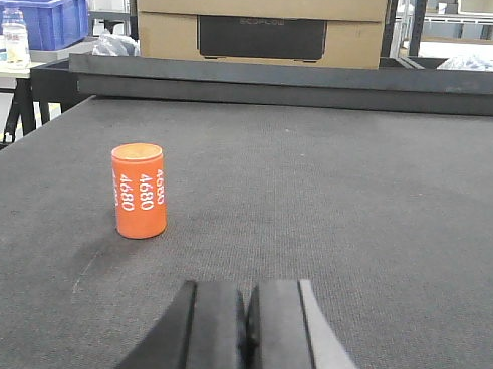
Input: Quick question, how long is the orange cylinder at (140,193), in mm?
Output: 89 millimetres
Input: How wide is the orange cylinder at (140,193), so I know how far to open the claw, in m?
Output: 0.046 metres
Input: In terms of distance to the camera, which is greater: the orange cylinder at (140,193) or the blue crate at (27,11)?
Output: The blue crate
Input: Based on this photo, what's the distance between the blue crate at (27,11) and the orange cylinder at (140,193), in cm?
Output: 127.8 centimetres
